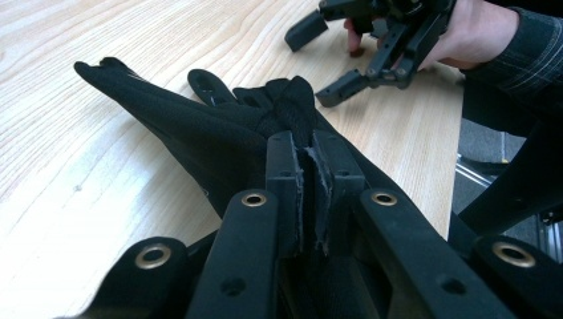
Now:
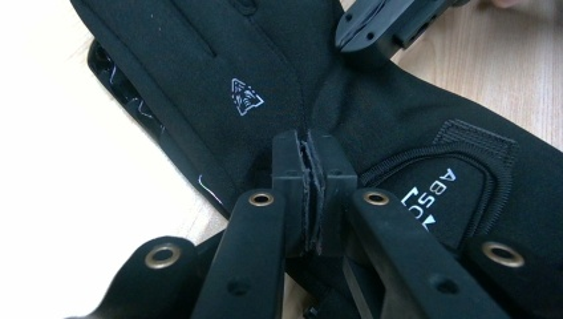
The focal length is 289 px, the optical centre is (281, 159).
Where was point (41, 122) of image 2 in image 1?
[73, 148]
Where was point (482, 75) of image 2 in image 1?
[368, 137]
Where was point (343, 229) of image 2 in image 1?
on the gripper
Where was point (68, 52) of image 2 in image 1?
[93, 104]
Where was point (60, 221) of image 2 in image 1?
[81, 209]
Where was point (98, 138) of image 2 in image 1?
[109, 161]
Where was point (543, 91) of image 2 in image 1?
[407, 151]
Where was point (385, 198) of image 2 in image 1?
on the gripper
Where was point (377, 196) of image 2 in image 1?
on the gripper
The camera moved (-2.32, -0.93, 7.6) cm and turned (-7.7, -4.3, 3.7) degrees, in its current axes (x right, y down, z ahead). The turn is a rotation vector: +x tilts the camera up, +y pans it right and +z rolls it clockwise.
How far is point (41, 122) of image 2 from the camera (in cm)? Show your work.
Match in image 1: (73, 148)
Lens distortion: small
Without the rotation = (73, 148) rotated by (7.7, 4.3, -3.7) degrees = (101, 123)
Shift in x = 101 - 41 = 60 px
Pixels from centre = 101 - 281 = -180 px
Depth = (focal length × move right - pixels from centre × move ahead) / shift = (289 × (-2.32) - (-180) × 7.6) / 60 = (-670.48 - (-1368)) / 60 = 697.52 / 60 = 11.6 cm
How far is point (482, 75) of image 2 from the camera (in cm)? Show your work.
Match in image 1: (368, 137)
Lens distortion: small
Without the rotation = (368, 137) rotated by (7.7, 4.3, -3.7) degrees = (391, 90)
Shift in x = 391 - 482 = -91 px
Pixels from centre = 391 - 281 = 110 px
Depth = (focal length × move right - pixels from centre × move ahead) / shift = (289 × (-2.32) - 110 × 7.6) / (-91) = (-670.48 - 836) / (-91) = -1506.48 / (-91) = 16.6 cm
